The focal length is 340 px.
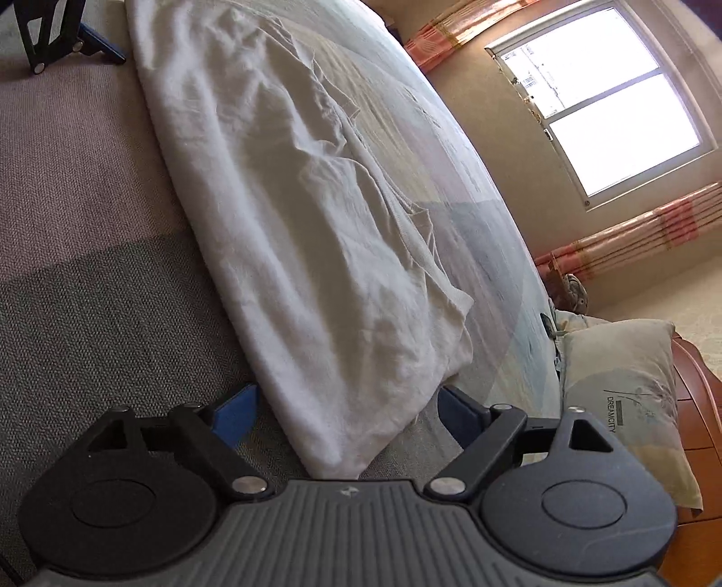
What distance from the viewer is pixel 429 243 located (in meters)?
0.35

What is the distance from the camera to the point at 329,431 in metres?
0.16

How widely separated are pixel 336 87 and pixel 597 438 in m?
0.45

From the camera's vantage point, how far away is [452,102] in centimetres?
201.2

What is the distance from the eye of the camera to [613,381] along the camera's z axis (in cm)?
60.1

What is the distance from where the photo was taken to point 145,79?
0.470 feet

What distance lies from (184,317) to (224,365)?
2.8 cm

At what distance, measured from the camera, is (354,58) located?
1.540ft

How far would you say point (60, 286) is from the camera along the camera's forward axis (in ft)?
0.31

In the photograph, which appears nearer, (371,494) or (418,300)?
(371,494)

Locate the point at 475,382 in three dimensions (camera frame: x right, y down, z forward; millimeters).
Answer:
(135, 76, 339)

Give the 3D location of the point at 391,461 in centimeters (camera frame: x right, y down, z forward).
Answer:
(2.7, 9.7, 20.1)

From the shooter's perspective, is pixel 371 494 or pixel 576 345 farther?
pixel 576 345

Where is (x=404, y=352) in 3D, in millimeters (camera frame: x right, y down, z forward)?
(36, 27, 219)

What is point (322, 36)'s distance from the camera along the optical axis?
0.41m

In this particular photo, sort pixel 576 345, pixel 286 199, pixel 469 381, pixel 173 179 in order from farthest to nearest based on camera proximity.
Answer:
pixel 576 345 > pixel 469 381 > pixel 286 199 > pixel 173 179

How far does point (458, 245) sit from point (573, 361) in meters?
0.64

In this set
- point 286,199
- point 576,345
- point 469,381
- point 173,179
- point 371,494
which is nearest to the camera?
point 371,494

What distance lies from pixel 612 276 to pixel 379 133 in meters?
2.22

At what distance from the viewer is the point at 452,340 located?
0.888 feet

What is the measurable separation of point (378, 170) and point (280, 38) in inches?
7.57

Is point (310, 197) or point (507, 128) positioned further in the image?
point (507, 128)

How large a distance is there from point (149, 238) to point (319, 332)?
0.10 metres
